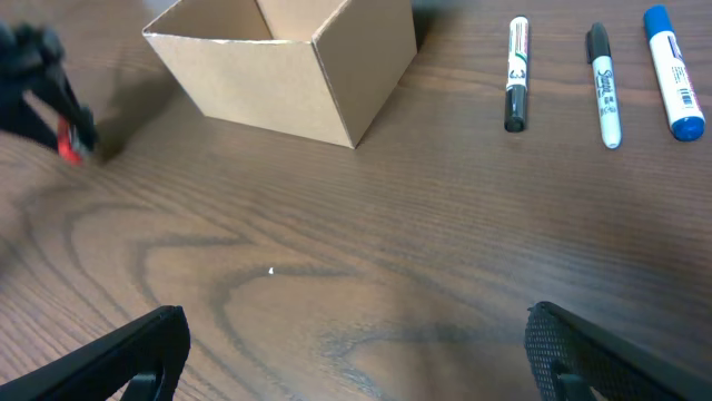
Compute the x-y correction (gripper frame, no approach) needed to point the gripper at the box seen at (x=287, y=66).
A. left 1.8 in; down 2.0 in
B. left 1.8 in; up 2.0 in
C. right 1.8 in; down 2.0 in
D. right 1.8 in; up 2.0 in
B

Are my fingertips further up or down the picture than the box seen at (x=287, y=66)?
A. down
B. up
A

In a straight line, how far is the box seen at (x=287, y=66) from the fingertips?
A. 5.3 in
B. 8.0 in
B

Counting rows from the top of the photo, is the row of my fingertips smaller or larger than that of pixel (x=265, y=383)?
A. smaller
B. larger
A

